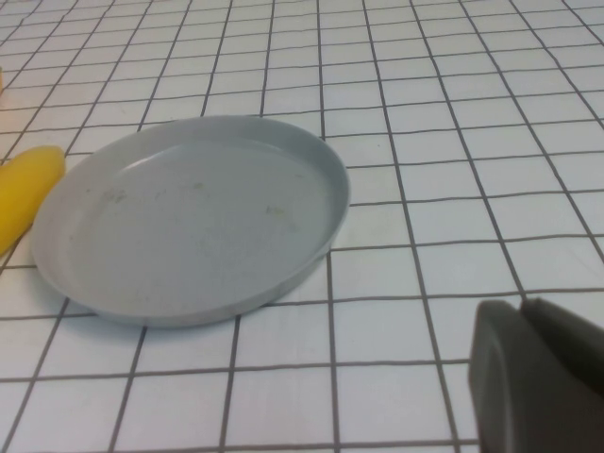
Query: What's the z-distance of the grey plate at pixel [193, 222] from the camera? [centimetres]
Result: about 33.5 centimeters
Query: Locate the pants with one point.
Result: not visible
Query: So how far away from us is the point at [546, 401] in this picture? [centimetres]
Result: about 7.7 centimeters
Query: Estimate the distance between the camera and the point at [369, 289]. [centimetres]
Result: about 28.8 centimeters
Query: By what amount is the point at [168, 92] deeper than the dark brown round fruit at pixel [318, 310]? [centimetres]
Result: no dark brown round fruit in this image
